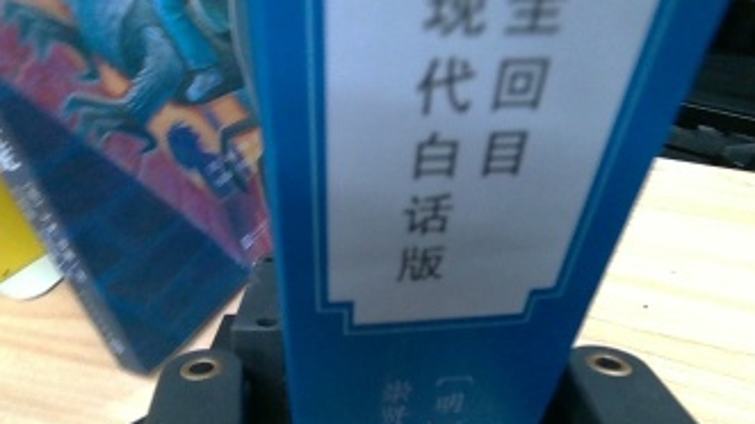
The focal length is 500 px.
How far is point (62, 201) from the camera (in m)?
0.149
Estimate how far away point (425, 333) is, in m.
0.055
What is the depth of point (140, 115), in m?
0.171
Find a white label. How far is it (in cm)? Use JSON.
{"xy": [482, 62], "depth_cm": 3.8}
